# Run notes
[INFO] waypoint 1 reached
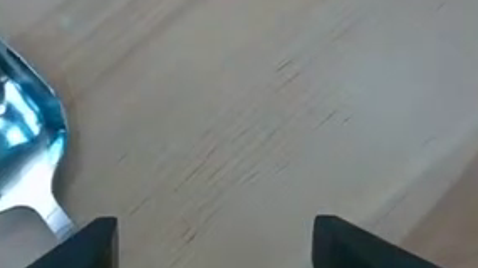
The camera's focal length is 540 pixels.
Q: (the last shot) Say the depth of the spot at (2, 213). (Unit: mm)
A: about 119 mm
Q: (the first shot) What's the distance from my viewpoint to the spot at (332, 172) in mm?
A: about 133 mm
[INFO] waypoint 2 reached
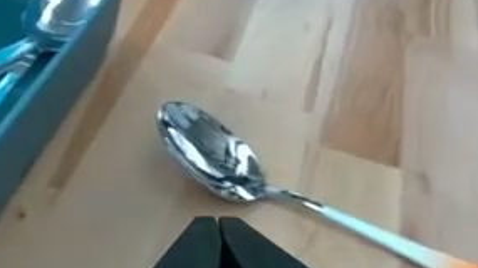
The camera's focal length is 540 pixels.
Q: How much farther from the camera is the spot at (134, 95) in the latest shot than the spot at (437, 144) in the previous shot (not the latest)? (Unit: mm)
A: 121 mm
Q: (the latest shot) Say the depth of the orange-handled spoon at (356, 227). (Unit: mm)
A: about 225 mm
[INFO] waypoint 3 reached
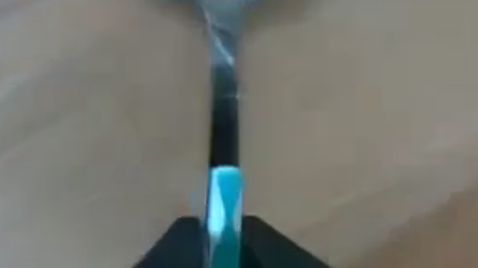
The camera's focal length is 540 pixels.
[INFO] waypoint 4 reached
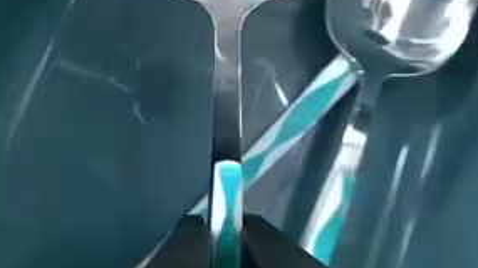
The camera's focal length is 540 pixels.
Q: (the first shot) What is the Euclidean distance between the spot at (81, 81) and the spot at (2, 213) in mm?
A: about 36 mm
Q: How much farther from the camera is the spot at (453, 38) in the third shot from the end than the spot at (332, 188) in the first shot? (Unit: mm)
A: 211 mm
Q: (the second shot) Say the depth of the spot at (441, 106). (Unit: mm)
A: about 294 mm
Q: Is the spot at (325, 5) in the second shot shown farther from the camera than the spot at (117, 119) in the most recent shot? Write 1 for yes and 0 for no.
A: 1
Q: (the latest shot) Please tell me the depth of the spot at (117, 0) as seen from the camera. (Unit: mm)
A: about 142 mm
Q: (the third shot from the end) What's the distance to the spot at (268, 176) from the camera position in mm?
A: about 237 mm
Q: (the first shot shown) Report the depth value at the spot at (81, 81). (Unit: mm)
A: about 126 mm
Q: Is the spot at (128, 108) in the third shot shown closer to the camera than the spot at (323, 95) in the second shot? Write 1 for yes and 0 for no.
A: 1
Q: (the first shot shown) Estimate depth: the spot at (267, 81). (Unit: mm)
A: about 133 mm
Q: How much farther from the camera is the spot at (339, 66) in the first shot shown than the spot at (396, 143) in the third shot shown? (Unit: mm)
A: 24 mm
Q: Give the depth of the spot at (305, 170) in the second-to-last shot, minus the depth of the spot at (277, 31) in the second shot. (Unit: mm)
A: -210 mm
